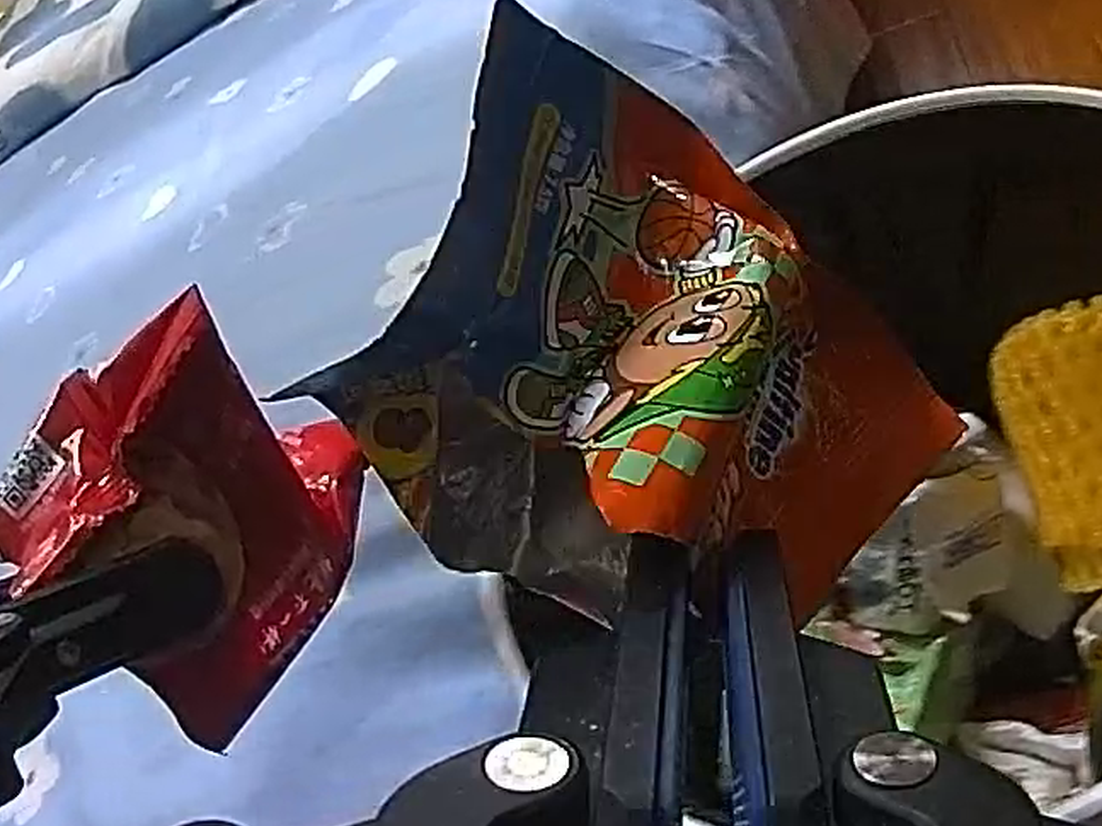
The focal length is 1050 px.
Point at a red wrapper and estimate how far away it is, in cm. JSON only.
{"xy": [142, 450], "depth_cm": 15.3}
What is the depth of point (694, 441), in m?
0.117
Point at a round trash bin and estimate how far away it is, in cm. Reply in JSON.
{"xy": [975, 212], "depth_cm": 27.7}
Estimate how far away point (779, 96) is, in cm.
65.6
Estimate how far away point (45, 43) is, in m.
1.148
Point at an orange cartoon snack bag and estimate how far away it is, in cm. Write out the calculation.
Location: (615, 349)
Edge pixels: (445, 561), (752, 191)
Size in the image = sqrt((752 - 445)^2 + (561 - 191)^2) = 481 px
Actual size: about 6.0 cm
Distance = focal length * actual size / size in the image = 1050 * 6.0 / 481 = 13.1 cm
